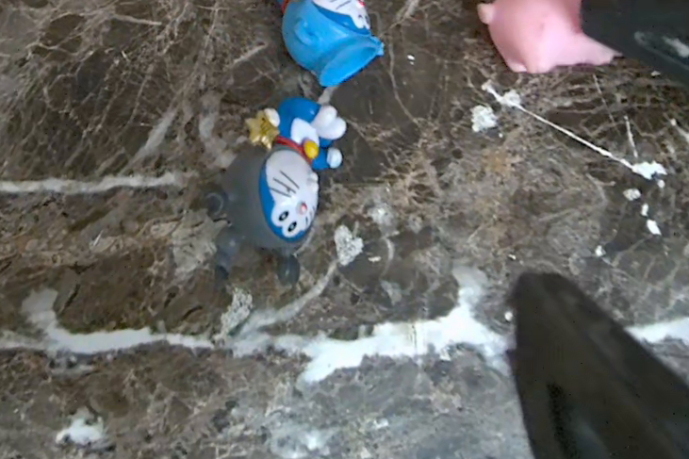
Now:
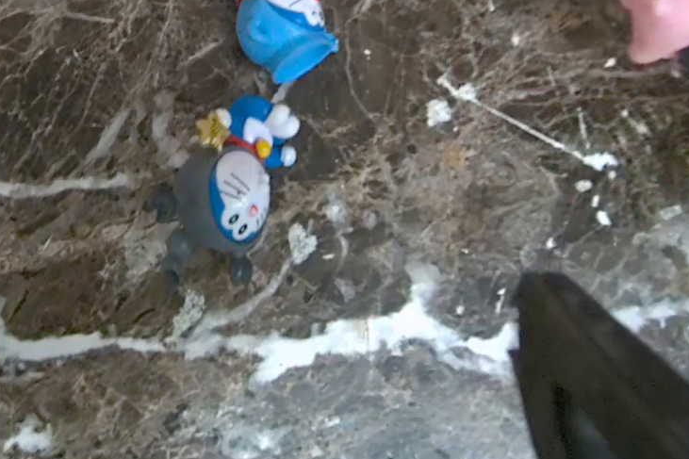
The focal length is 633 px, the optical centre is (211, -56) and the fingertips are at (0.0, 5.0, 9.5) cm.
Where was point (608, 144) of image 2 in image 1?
[656, 153]
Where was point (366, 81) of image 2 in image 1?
[410, 86]
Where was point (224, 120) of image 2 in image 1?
[273, 119]
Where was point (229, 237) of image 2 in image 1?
[279, 235]
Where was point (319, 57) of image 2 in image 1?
[364, 59]
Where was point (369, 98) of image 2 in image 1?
[413, 103]
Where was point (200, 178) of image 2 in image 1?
[249, 176]
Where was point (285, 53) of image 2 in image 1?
[331, 55]
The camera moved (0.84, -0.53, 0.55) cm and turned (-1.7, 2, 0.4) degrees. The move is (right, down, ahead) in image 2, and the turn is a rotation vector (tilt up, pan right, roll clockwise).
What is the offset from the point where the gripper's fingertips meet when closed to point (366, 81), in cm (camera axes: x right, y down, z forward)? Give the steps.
Same point in image 1: (410, 86)
Lens distortion: small
With the camera's turn undone = (410, 86) rotated by (1.7, -2, -0.4) degrees = (386, 64)
Disparity in x = 386 - 366 = 20 px
Pixels from centre = 386 - 211 = 175 px
Depth = (focal length × move right - pixels from centre × move ahead) / disparity = (633 × 0.84 - 175 × 0.55) / 20 = (531.72 - 96.25) / 20 = 435.47 / 20 = 21.8 cm
Right of the camera ≈ 5.3 cm
Down from the camera ≈ 4.4 cm
Offset = (right, down, depth) - fingertips = (5.3, 4.4, 21.8) - (0.0, 5.0, 9.5) = (5.3, -0.6, 12.3) cm
If I closed now, would that point be between the fingertips? no
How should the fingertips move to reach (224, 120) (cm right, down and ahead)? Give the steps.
Same point in image 1: (273, 119)
Lens distortion: small
With the camera's turn undone = (273, 119) rotated by (1.7, -2, -0.4) degrees = (252, 98)
Disparity in x = 252 - 224 = 28 px
Pixels from centre = 252 - 211 = 41 px
Depth = (focal length × move right - pixels from centre × move ahead) / disparity = (633 × 0.84 - 41 × 0.55) / 28 = (531.72 - 22.55) / 28 = 509.17 / 28 = 18.2 cm
Right of the camera ≈ 0.4 cm
Down from the camera ≈ 4.7 cm
Offset = (right, down, depth) - fingertips = (0.4, 4.7, 18.2) - (0.0, 5.0, 9.5) = (0.4, -0.3, 8.7) cm
If I closed now, would that point be between the fingertips? no
